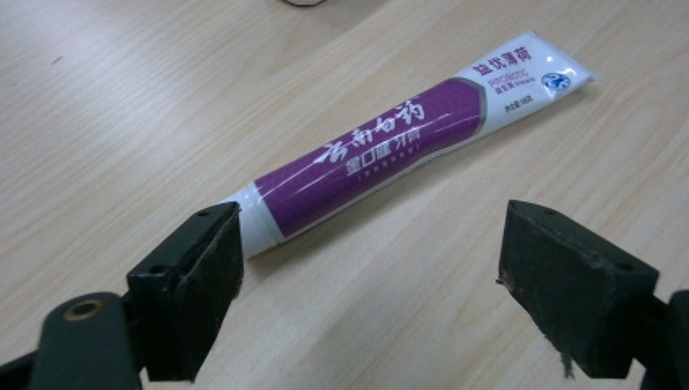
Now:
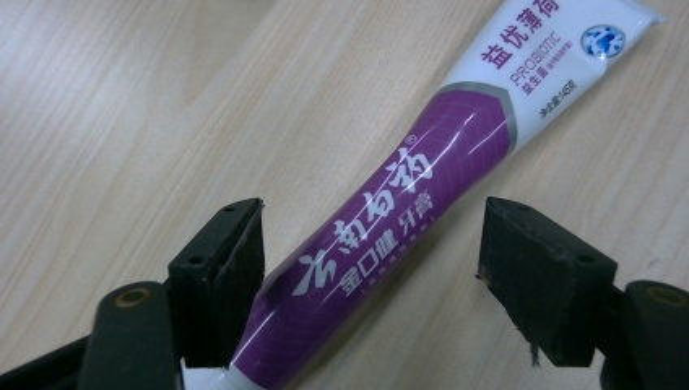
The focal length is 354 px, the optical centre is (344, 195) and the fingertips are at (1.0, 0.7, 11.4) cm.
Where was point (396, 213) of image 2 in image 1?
[394, 133]
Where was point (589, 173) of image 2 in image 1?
[537, 162]
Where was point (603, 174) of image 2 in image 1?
[547, 165]
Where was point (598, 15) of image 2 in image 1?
[556, 67]
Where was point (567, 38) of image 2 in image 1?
[533, 75]
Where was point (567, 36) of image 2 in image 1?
[533, 74]
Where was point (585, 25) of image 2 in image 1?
[546, 71]
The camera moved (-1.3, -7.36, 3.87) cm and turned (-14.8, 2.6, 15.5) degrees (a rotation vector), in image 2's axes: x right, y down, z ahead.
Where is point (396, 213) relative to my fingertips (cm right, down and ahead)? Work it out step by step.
Match in image 1: (394, 133)
Lens distortion: small
Without the rotation = (394, 133) rotated by (14.8, -2.6, -15.5) degrees = (349, 23)
Parallax in y = 23 - 213 = -190 px
Pixels from centre = 23 - 195 = -172 px
Depth = (focal length * move down - pixels from centre * move ahead) / parallax = (354 * (-7.36) - (-172) * 3.87) / (-190) = (-2605.44 - (-665.64)) / (-190) = -1939.8 / (-190) = 10.2 cm
Right of the camera = (x - centre x) * depth / focal length = (396 - 344) * 10.2 / 354 = 1.5 cm
Down from the camera = (y - centre y) * depth / focal length = (213 - 195) * 10.2 / 354 = 0.5 cm
Offset = (right, down, depth) - fingertips = (1.5, 0.5, 10.2) - (1.0, 0.7, 11.4) = (0.5, -0.2, -1.2) cm
If I closed now, would that point be between the fingertips? yes
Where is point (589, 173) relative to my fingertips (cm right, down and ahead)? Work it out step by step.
Match in image 1: (537, 162)
Lens distortion: small
Without the rotation = (537, 162) rotated by (14.8, -2.6, -15.5) degrees = (502, 16)
Parallax in y = 16 - 173 = -157 px
Pixels from centre = 16 - 195 = -179 px
Depth = (focal length * move down - pixels from centre * move ahead) / parallax = (354 * (-7.36) - (-179) * 3.87) / (-157) = (-2605.44 - (-692.73)) / (-157) = -1912.71 / (-157) = 12.2 cm
Right of the camera = (x - centre x) * depth / focal length = (589 - 344) * 12.2 / 354 = 8.4 cm
Down from the camera = (y - centre y) * depth / focal length = (173 - 195) * 12.2 / 354 = -0.8 cm
Offset = (right, down, depth) - fingertips = (8.4, -0.8, 12.2) - (1.0, 0.7, 11.4) = (7.4, -1.5, 0.8) cm
If I closed now, would that point be between the fingertips? no
